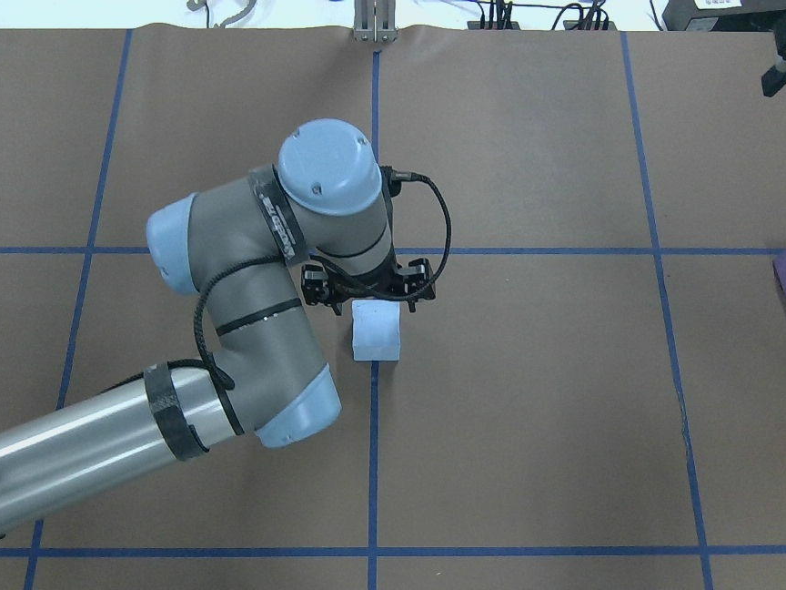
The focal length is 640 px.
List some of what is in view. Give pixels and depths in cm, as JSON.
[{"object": "aluminium frame post", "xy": [374, 20], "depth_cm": 99.2}]
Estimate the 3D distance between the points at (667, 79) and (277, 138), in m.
0.62
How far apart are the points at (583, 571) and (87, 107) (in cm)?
96.2
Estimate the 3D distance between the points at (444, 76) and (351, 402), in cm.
55.2
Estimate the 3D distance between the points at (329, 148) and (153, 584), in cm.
55.3
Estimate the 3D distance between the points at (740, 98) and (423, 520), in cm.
81.1
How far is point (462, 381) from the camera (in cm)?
83.1
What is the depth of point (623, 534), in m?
0.77
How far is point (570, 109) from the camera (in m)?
0.99
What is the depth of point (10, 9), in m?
1.20
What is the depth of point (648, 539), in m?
0.77
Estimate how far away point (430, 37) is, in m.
1.03
